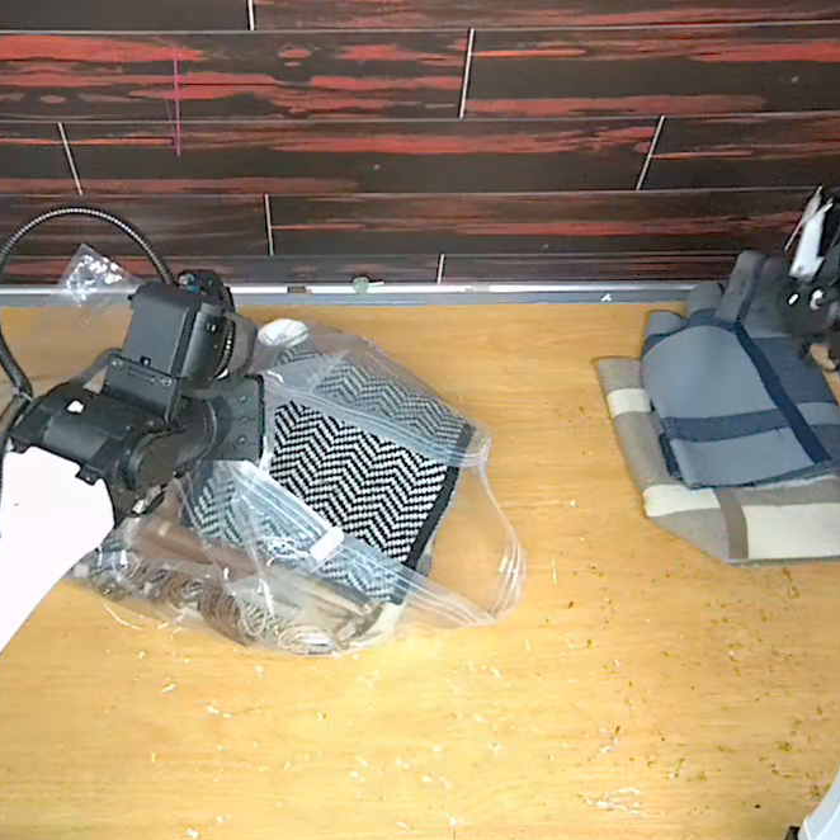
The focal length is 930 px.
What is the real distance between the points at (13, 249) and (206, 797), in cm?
51.5
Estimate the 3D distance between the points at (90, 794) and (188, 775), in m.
0.09
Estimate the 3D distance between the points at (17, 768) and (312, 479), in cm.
37.9
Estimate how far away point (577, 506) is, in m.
1.03
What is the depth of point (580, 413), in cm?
110.8
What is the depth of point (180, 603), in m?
0.92
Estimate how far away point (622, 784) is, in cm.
84.4
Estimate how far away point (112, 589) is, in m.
0.92
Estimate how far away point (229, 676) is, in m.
0.91
